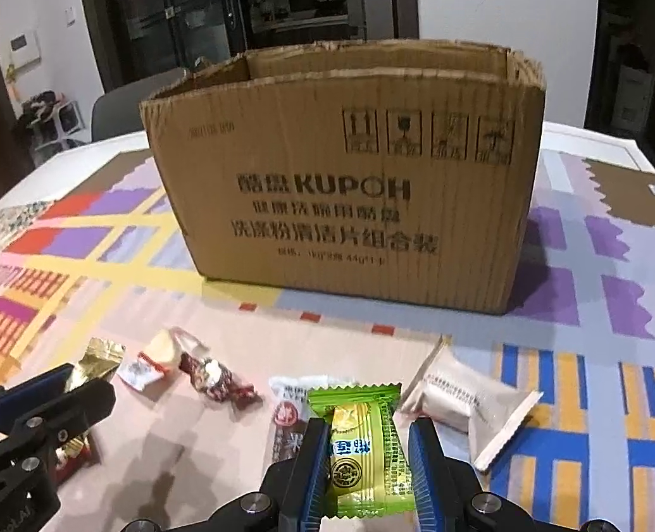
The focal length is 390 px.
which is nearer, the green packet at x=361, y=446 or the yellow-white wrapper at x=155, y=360 the green packet
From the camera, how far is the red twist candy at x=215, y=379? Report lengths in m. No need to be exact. 0.21 m
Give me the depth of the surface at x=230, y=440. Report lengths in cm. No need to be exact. 20 cm
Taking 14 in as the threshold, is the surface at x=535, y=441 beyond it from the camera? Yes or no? no
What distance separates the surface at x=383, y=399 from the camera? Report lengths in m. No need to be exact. 0.12 m
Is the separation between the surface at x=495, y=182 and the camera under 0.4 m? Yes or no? yes
